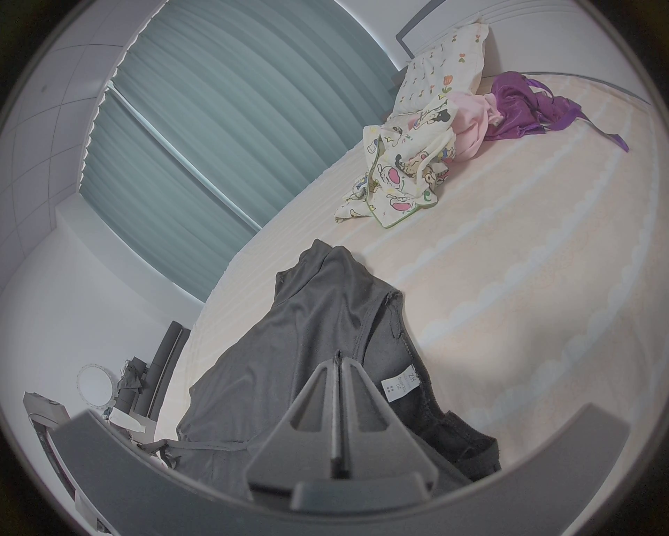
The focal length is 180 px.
Query: Who is nearer to the camera, the point at (440, 290) or the point at (244, 119)? Tell me briefly.
Result: The nearer one is the point at (440, 290).
Query: Could you estimate how far the point at (214, 138) is from the camera, in millimeters? Tell me briefly.
Result: It's 1106mm away.
Query: Compute the norm of the vector from the point at (328, 261) to the point at (244, 119). Answer in millimeters. Tell me briefly.
Result: That's roughly 1561mm.
Query: In this picture, how far from the camera is the point at (328, 261), in millimeters? Tell me briefly.
Result: 267mm, roughly.
Query: Depth to the point at (480, 198), please. Answer in millimeters. Tell me briefly.
Result: Somewhere near 180mm.
Query: Estimate how far the point at (427, 293) lies from the point at (440, 290) in the physical scene. Answer in millimeters. Tell me briefly.
Result: About 14mm, straight-line.
Query: From the camera, how far is the point at (383, 119), in millimeters? Tell me briefly.
Result: 1167mm from the camera.
